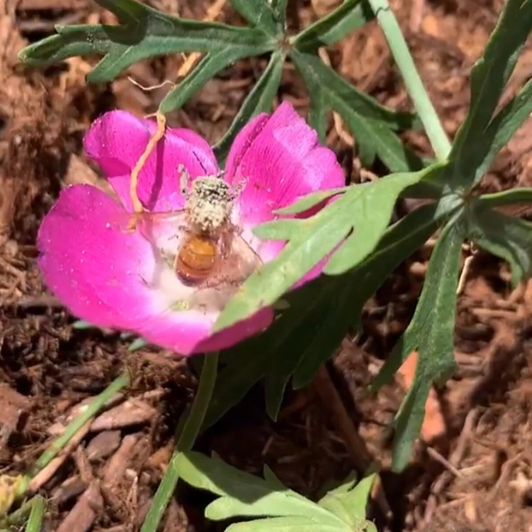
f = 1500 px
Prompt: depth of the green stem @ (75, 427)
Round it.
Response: 22 centimeters

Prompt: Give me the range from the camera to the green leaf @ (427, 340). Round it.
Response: 21 centimeters

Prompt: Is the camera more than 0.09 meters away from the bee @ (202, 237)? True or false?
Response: true

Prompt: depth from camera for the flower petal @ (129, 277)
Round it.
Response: 20 centimeters

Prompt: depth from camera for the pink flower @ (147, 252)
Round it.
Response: 21 centimeters

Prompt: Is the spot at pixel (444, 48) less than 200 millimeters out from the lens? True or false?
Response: false

